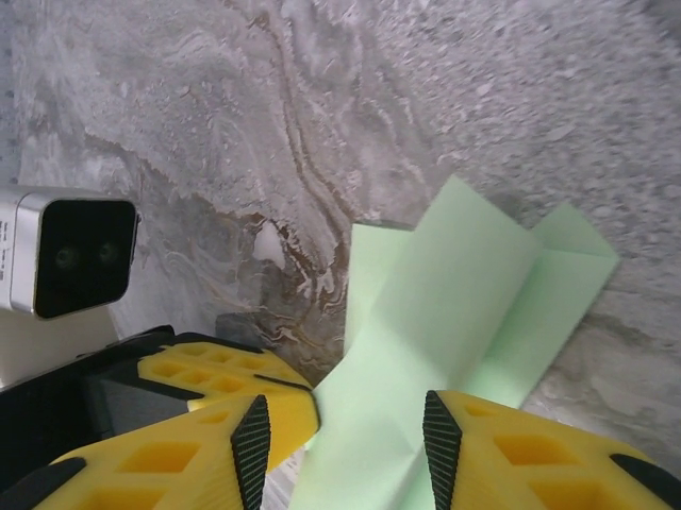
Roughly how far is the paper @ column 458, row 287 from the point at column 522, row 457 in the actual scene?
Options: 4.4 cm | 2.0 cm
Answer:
4.4 cm
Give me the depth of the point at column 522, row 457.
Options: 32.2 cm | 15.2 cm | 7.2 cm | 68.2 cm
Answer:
7.2 cm
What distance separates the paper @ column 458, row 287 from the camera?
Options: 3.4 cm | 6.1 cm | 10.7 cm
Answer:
10.7 cm
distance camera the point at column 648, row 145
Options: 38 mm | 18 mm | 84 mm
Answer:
84 mm
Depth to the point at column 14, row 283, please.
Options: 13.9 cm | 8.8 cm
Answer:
13.9 cm
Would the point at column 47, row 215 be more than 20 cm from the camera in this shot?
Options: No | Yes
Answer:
No
